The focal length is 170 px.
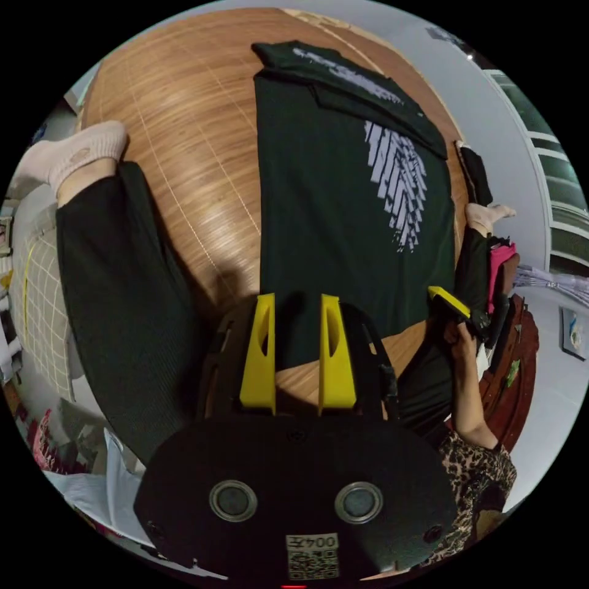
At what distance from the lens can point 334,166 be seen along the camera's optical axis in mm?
269

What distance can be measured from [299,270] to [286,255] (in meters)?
0.032

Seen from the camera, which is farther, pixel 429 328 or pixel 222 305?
pixel 429 328

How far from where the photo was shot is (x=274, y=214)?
25.2cm

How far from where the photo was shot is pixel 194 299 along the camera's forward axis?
232 mm

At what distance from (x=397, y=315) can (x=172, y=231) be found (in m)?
0.479

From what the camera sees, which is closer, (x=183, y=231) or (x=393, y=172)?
(x=183, y=231)

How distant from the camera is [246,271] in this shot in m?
0.255

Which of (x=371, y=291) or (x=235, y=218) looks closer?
(x=235, y=218)

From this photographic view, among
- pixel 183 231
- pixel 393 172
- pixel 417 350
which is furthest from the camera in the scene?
pixel 417 350

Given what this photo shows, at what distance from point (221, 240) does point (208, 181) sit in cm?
9.9

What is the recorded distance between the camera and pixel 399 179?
12.97 inches

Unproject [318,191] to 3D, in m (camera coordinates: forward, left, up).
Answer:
(0.269, -0.038, 0.191)

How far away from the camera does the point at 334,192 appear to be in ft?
0.917

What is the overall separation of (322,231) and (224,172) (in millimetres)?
190

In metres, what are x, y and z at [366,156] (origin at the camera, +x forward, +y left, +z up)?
(0.286, -0.154, 0.318)

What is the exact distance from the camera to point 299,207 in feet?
0.864

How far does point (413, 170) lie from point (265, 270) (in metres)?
0.507

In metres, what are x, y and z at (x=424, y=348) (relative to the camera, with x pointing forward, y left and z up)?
(0.448, -0.404, -0.153)

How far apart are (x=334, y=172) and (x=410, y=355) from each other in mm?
524

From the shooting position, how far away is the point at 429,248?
1.320 ft

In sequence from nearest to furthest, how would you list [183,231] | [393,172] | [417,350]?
[183,231]
[393,172]
[417,350]

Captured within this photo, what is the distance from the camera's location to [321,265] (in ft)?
0.966
